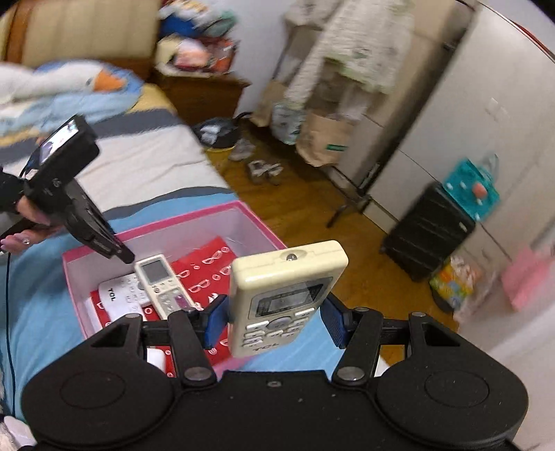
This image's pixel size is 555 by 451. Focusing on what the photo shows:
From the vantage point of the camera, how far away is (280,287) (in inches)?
4.08

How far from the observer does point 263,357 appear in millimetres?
342

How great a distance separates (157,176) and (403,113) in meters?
1.432

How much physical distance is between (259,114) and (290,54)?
1.496 feet

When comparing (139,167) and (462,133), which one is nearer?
(139,167)

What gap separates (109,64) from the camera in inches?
26.70

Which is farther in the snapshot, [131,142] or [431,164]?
[431,164]

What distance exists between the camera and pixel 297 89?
106.2 cm

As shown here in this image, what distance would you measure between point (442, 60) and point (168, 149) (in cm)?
156.6

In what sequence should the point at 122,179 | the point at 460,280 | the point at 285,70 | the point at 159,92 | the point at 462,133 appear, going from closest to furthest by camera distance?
the point at 122,179
the point at 159,92
the point at 462,133
the point at 460,280
the point at 285,70

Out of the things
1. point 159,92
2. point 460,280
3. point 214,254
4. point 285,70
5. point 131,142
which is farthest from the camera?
point 285,70

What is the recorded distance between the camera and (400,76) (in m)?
1.122

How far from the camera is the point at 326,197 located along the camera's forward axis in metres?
1.526

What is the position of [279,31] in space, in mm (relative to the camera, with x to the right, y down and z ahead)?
(37, -1272, 1170)

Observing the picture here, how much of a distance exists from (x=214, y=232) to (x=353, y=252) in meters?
1.007

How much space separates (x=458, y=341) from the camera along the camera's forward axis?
6.2 cm

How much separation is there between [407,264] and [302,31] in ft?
5.050

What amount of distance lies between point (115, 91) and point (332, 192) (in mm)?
1335

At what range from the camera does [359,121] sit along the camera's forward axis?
4.621ft

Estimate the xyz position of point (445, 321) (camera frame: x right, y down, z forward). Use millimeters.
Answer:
(1002, 461, 1201)

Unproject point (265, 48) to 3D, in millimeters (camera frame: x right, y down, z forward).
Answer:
(-47, -1162, 1233)

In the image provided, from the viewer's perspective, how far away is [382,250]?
1.378 meters

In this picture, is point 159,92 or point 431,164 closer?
point 159,92
